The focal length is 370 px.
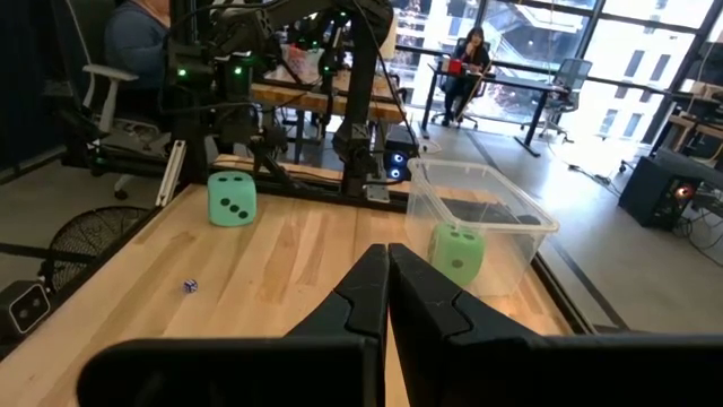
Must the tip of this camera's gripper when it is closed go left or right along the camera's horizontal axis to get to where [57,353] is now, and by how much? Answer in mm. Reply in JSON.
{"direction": "left", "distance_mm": 349}

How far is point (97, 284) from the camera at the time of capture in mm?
504

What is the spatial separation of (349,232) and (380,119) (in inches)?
44.23

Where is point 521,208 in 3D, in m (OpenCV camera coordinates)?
(0.292, 0.017, 0.660)

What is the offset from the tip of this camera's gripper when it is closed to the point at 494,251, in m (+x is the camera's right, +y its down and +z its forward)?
(0.197, 0.062, 0.455)

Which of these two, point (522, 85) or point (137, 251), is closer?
point (137, 251)

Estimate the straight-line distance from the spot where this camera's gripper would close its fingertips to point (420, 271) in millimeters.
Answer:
24

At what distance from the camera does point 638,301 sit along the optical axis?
2.016 meters

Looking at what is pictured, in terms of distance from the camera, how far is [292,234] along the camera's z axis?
0.689m

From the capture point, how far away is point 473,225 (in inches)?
21.10

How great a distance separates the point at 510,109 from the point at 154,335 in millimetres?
4842

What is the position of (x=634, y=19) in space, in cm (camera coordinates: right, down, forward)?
(325.0, -211.8, 428.4)

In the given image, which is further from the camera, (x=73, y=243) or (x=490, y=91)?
(x=490, y=91)

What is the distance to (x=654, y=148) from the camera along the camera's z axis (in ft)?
11.034

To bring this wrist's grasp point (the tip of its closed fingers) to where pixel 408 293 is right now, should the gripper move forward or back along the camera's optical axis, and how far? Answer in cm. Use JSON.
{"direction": "back", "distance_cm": 2.8}

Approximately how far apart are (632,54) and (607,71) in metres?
0.315

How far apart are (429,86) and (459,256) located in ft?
13.973

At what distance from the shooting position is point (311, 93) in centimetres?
176.2

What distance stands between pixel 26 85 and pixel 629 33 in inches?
229.79

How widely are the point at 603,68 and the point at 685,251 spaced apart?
2.789m

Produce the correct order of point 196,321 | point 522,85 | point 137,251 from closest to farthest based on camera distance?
point 196,321 < point 137,251 < point 522,85

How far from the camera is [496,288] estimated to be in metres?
0.600

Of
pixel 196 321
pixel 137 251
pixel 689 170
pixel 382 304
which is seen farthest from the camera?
pixel 689 170

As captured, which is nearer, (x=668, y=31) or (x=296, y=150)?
(x=296, y=150)

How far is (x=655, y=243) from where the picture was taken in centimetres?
268.6

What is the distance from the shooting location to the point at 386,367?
1.501 feet

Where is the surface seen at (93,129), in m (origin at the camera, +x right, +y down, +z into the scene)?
(-0.584, -0.152, 0.794)
